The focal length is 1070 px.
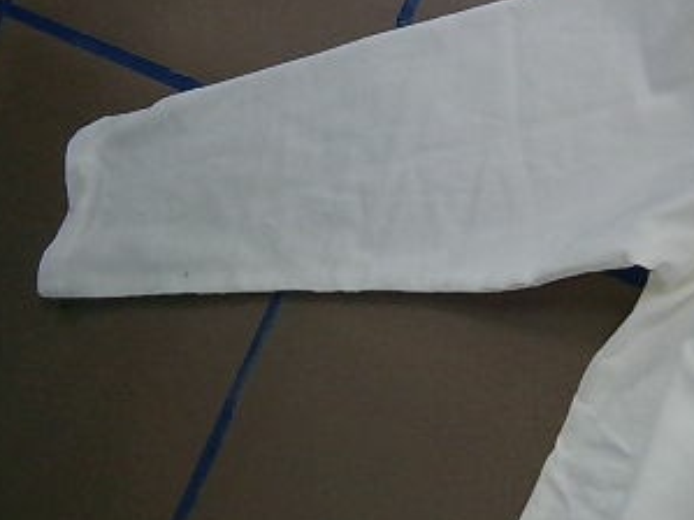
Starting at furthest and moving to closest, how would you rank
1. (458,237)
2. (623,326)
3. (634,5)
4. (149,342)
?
1. (149,342)
2. (458,237)
3. (634,5)
4. (623,326)

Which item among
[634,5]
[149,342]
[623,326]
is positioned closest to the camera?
[623,326]

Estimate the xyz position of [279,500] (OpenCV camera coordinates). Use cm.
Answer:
(-3.1, 11.3, 52.0)

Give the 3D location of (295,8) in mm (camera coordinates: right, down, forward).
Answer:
(-29, -141, 602)

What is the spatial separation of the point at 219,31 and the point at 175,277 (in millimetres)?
150

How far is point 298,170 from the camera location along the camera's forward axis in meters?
0.565

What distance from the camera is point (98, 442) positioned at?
621mm

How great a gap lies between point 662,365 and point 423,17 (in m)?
0.224

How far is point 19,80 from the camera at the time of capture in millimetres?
783

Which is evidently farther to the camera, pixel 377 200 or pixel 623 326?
pixel 377 200

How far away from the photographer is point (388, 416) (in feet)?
1.600

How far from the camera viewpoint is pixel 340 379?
51.3 cm

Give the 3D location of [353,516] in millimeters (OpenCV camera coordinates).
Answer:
(4, 114, 488)

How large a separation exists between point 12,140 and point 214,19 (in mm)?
202

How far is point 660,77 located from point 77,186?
39.4cm

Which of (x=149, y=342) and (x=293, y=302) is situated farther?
(x=149, y=342)

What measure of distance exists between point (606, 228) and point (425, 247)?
10.3 centimetres

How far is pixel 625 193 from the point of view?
1.414 feet

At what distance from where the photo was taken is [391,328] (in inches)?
19.65

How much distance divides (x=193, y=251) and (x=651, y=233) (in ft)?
0.950

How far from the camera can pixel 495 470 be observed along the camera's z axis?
17.46 inches

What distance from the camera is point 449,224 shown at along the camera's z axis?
0.489m

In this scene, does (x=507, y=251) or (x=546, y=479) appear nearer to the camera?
(x=546, y=479)
